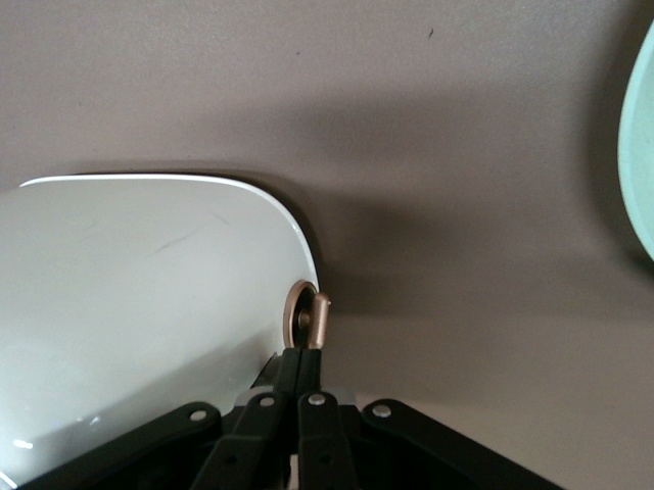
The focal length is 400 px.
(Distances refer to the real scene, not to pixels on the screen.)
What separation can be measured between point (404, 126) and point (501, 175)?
0.05m

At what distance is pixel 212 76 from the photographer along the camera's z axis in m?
0.20

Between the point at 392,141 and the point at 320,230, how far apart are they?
0.06m

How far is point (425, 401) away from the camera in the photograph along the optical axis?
0.25 meters

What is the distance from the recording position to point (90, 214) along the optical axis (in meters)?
0.18

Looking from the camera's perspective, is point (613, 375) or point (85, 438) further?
point (613, 375)

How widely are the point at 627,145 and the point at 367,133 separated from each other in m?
0.10

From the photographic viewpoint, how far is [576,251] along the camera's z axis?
0.18m

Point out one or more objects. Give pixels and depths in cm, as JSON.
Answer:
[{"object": "toaster button", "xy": [320, 319], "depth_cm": 20.3}]

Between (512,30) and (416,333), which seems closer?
(512,30)

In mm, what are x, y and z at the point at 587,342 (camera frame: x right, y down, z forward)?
(132, 50, 202)

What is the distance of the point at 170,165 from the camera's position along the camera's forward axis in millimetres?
233

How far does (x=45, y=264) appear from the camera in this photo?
0.455 feet

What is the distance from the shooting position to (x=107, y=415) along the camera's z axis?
107mm

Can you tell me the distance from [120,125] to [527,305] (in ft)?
0.82

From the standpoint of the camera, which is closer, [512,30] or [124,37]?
[512,30]

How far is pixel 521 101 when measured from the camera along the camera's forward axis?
6.47 inches

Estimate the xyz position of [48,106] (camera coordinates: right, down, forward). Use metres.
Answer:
(-0.176, -0.087, 0.242)
